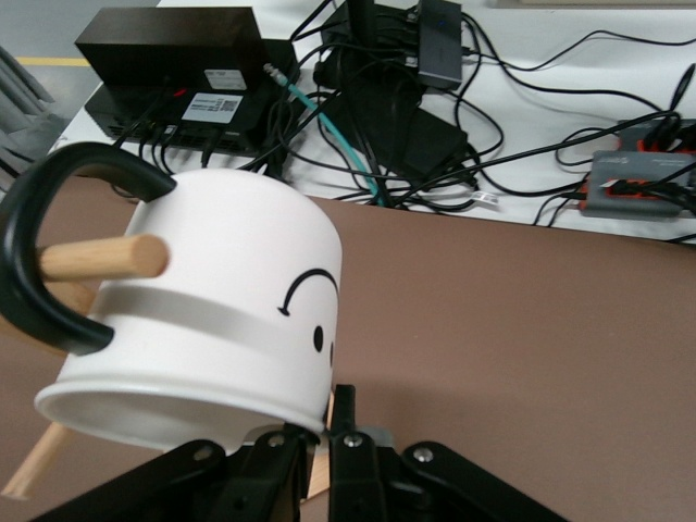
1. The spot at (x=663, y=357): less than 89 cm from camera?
yes
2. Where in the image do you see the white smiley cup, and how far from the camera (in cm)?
(x=218, y=314), 12 cm
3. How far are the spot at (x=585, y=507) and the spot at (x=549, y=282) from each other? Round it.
about 20 cm
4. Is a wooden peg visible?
yes
